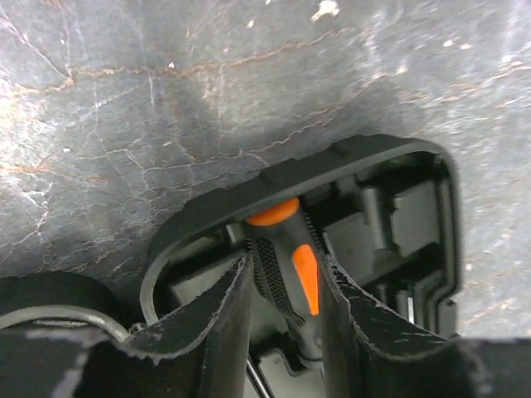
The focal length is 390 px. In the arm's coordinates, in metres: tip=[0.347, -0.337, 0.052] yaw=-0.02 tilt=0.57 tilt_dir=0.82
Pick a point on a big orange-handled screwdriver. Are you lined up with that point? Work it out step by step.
Big orange-handled screwdriver: pixel (282, 241)
Where the gripper would land: (276, 253)
Gap right in the picture ≈ 0.003 m
Gap up in the picture ≈ 0.005 m
Picture right, in the arm's axes = (cos(yaw), sin(yaw)) = (cos(-0.02), sin(-0.02)) = (1.000, -0.020)
Picture up, in the arm's axes = (-sin(yaw), cos(yaw)) = (0.020, 1.000)
Move = gap right × picture right + gap up × picture up = 0.003 × (1.000, -0.020) + 0.005 × (0.020, 1.000) = (0.003, 0.005) m
New position = tip + move = (0.347, -0.337) + (0.003, 0.005) = (0.350, -0.332) m
Distance to move = √(0.003² + 0.005²) = 0.006 m
Lined up (within 0.02 m)? 0.006 < 0.02, so yes
